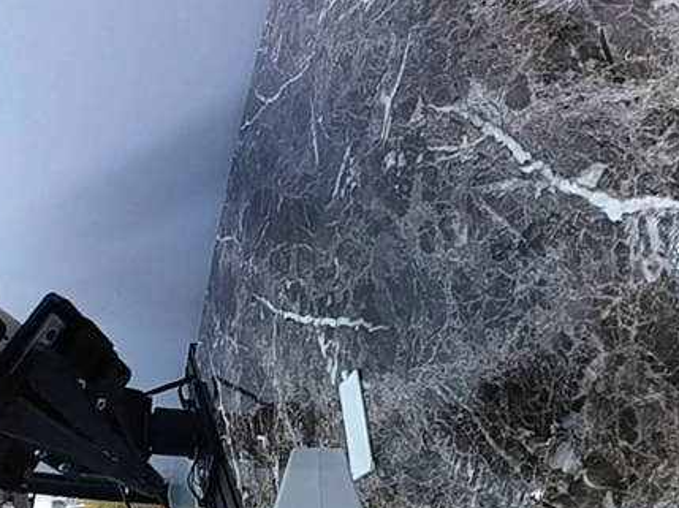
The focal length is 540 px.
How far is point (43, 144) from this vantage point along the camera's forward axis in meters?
0.696

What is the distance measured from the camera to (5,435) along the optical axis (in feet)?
0.670

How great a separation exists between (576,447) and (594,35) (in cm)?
14.7

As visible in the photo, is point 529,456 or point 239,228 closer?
point 529,456

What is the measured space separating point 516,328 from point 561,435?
4.6 cm

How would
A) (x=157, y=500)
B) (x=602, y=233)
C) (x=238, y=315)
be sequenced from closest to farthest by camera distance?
(x=602, y=233)
(x=238, y=315)
(x=157, y=500)

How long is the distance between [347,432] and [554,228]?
0.591 feet

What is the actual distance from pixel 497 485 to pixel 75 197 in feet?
2.368

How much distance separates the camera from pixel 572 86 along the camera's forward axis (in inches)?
7.39

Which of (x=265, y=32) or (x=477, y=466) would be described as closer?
(x=477, y=466)

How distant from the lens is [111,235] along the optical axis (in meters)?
0.757

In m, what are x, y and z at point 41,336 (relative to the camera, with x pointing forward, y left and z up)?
(0.239, 0.148, -0.039)

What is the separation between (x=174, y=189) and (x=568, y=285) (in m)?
0.689

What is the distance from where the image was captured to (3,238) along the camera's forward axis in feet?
2.297

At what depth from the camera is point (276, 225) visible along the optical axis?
50.8cm

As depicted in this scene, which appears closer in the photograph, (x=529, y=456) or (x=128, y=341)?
(x=529, y=456)

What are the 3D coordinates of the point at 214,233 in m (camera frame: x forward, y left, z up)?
(0.811, 0.190, 0.032)

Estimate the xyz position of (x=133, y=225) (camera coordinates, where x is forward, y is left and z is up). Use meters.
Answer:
(0.766, 0.304, 0.046)

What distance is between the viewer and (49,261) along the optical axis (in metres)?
0.732

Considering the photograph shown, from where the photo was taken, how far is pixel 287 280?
451mm

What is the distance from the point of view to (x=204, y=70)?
2.478ft

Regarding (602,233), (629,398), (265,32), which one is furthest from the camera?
(265,32)

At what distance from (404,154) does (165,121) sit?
1.813 feet
